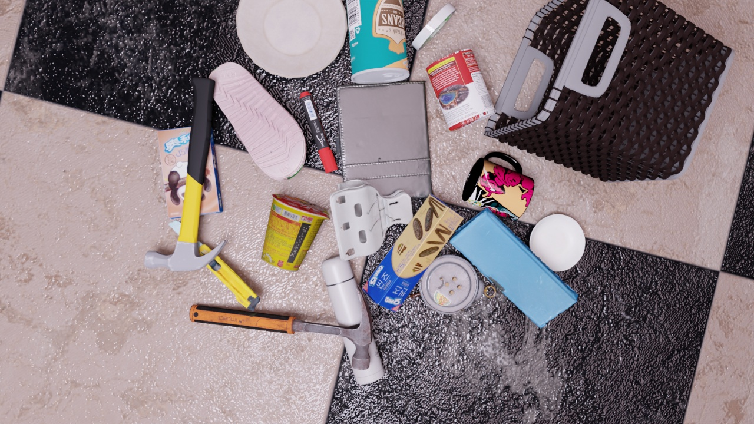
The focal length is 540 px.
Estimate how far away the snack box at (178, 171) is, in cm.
92.6
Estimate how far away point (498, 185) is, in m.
0.918
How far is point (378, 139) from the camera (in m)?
0.944
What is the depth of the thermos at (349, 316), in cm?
94.5
